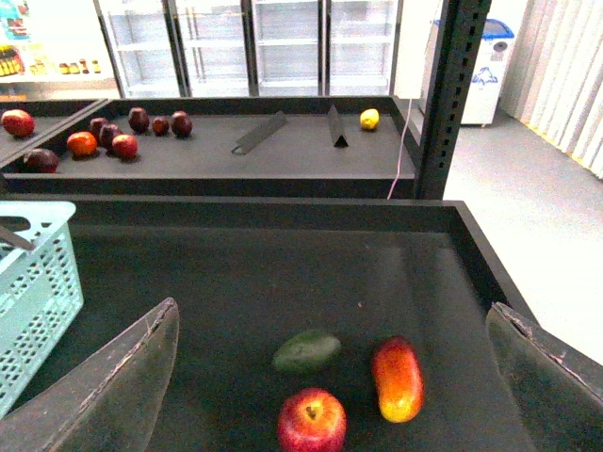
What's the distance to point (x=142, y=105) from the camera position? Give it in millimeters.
The camera is 1535 millimeters from point (x=142, y=105).

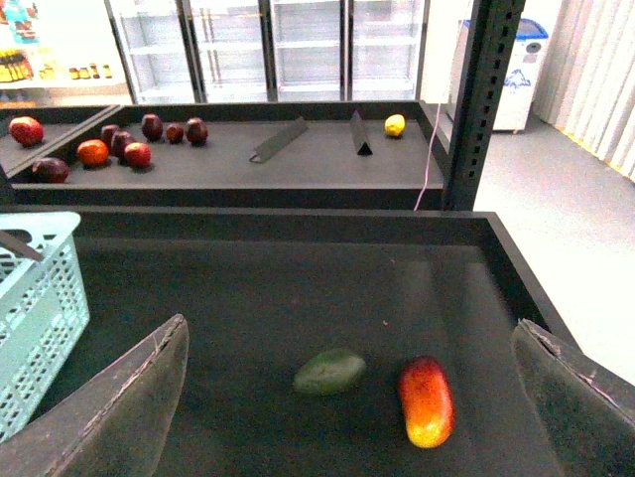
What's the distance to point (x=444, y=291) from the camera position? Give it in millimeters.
The camera is 704 millimeters from point (x=444, y=291).

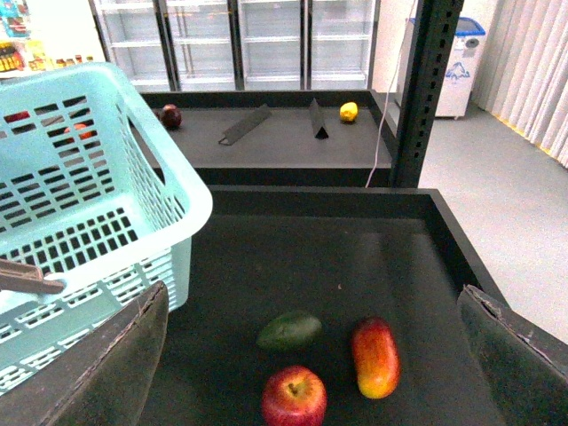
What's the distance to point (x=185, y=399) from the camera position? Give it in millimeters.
The camera is 474 millimeters from point (x=185, y=399).

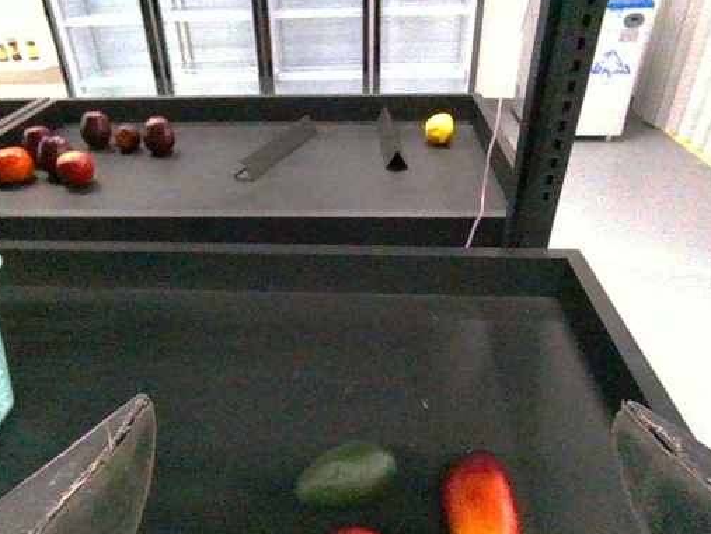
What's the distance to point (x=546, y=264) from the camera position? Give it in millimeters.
The camera is 807 millimeters from point (x=546, y=264).

